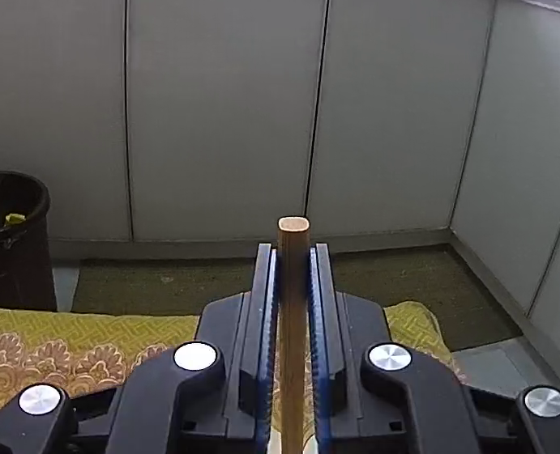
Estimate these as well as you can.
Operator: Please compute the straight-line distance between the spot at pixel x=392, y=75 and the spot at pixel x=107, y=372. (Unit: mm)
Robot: 851 mm
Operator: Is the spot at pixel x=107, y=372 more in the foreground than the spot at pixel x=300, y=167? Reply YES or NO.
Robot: YES
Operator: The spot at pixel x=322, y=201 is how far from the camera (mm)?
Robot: 1187 mm
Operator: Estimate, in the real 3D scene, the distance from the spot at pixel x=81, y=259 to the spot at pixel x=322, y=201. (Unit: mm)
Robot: 612 mm
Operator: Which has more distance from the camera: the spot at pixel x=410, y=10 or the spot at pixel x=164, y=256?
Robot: the spot at pixel x=164, y=256
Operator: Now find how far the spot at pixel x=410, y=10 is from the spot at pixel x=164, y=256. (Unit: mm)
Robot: 800 mm
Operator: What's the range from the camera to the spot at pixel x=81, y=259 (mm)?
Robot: 1182 mm
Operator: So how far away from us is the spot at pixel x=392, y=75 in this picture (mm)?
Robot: 1046 mm
